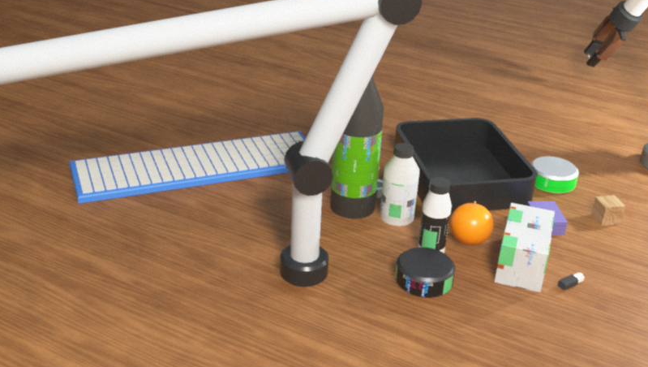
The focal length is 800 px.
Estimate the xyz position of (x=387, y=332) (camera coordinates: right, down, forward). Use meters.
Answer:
(0.085, 0.200, 1.072)

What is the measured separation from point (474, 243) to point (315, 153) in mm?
335

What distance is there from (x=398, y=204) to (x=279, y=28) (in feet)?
1.39

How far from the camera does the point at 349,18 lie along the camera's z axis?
3.211 feet

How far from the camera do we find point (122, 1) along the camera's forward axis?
7.349ft

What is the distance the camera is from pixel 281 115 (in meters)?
1.64

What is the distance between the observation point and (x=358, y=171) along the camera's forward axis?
1.27 meters

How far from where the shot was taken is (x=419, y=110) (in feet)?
5.56

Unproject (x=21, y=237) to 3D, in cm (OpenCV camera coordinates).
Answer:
(-46.4, 8.3, 122.5)

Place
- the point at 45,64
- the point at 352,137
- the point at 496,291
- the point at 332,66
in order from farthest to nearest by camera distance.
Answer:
the point at 332,66 → the point at 352,137 → the point at 496,291 → the point at 45,64

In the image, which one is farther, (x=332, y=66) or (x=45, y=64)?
(x=332, y=66)

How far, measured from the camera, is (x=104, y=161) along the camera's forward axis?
1.41 metres

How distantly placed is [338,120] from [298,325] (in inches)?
11.08

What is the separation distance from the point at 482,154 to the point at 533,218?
1.101 feet

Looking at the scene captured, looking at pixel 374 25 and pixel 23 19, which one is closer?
pixel 374 25

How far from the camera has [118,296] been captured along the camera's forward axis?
1.11 m

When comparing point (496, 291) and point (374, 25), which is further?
point (496, 291)

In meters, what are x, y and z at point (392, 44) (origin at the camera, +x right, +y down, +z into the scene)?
(0.175, -0.356, 2.040)

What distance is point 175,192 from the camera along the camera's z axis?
1.36 meters

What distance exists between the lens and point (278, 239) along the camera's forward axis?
4.103ft

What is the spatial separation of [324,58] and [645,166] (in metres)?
0.79

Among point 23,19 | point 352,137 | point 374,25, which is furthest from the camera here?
point 23,19

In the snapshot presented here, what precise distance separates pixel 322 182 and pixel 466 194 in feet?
1.16
